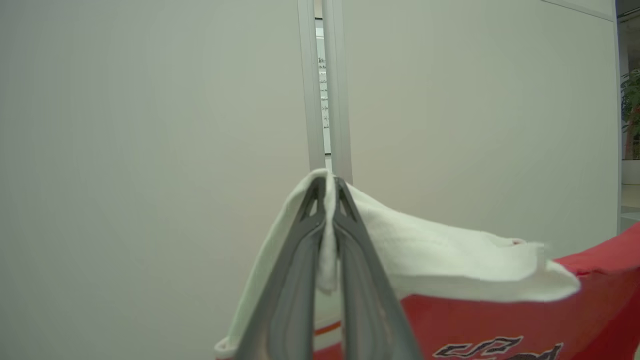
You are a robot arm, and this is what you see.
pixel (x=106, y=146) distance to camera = 35.5 centimeters
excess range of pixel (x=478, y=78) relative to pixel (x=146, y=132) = 17.1 centimeters
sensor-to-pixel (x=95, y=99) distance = 35.0 centimeters
